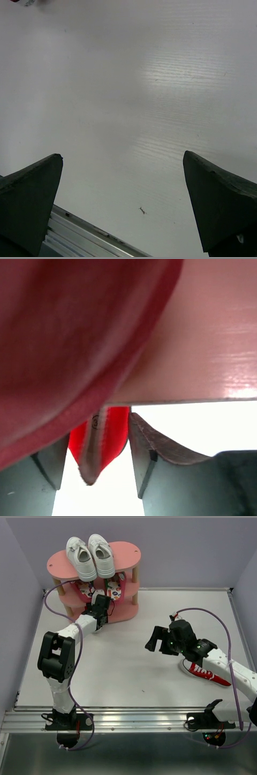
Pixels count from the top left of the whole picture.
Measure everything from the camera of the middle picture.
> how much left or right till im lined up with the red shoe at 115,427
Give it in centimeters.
1.3 cm to the right
